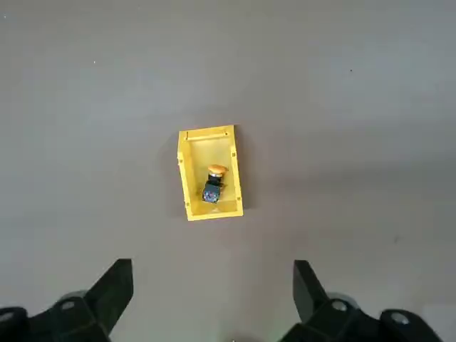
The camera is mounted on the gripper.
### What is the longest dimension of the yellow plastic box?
Around 187 mm.

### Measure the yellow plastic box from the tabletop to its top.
Around 75 mm.

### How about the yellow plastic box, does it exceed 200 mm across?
No.

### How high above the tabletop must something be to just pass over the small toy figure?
Around 40 mm.

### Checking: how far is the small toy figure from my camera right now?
Around 585 mm.

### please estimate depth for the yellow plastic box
Around 597 mm.

